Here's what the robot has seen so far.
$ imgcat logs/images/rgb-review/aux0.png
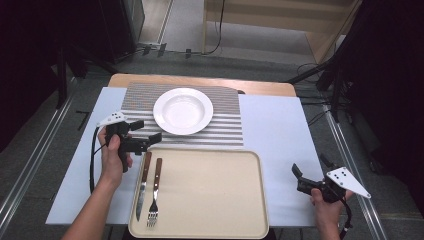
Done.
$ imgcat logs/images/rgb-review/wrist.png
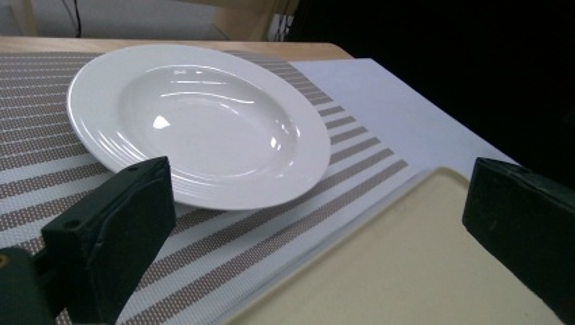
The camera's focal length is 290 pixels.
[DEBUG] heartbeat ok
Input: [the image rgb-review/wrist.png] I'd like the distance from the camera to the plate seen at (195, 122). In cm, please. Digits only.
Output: 27.6
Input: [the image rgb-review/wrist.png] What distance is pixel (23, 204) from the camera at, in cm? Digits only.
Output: 17.4
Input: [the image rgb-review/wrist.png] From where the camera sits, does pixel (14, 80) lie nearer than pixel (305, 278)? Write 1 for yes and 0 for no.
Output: 0
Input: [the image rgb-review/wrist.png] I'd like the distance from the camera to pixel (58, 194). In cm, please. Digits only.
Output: 18.6
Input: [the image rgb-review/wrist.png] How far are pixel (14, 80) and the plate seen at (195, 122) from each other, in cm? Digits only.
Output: 14.8
